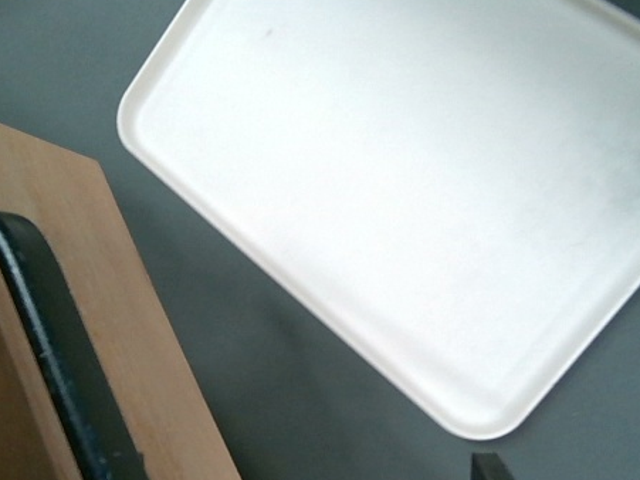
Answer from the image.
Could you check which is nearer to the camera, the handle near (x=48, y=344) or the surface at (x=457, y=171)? the handle near (x=48, y=344)
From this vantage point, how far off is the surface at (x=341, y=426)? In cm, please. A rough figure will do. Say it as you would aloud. thirty-eight centimetres
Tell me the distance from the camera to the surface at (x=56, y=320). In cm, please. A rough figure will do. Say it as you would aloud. thirteen centimetres
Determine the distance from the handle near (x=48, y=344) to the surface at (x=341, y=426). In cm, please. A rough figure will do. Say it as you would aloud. twenty-eight centimetres
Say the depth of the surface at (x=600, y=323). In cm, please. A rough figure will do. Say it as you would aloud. thirty-three centimetres
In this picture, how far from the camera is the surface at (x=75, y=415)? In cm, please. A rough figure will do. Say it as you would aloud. twelve centimetres
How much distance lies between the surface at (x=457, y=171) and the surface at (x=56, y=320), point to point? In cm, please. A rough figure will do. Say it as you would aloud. twenty-nine centimetres
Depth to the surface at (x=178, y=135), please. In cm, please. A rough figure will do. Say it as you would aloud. forty-three centimetres
